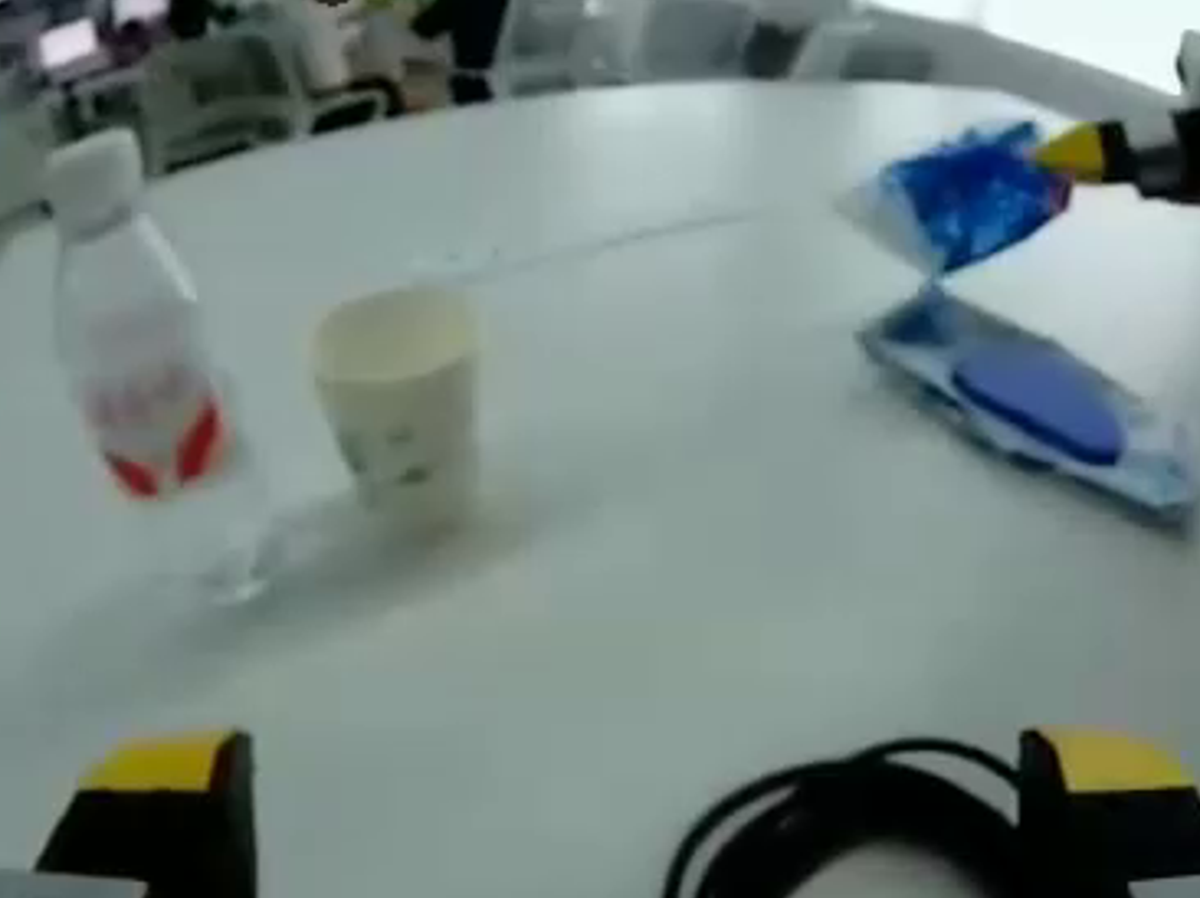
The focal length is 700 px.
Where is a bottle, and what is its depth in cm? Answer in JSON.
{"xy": [149, 381], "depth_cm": 17.3}
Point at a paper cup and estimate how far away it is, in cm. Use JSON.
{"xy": [395, 355], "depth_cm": 25.6}
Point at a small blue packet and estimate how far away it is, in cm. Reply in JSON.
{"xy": [955, 201], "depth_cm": 34.9}
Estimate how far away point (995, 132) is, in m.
0.352
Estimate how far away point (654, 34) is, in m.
2.182
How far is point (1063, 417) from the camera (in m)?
0.327
